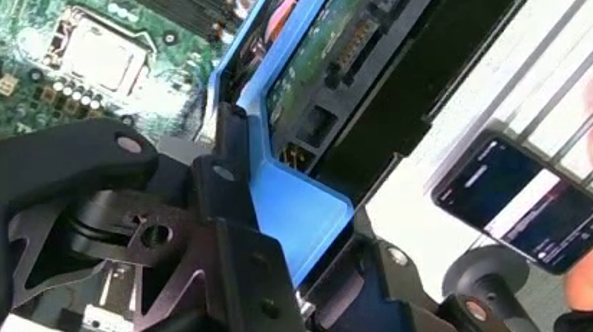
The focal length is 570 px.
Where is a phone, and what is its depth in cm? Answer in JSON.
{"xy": [503, 190], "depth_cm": 47.8}
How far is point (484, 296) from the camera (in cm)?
51.0
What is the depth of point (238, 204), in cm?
11.1
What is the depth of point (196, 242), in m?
0.100
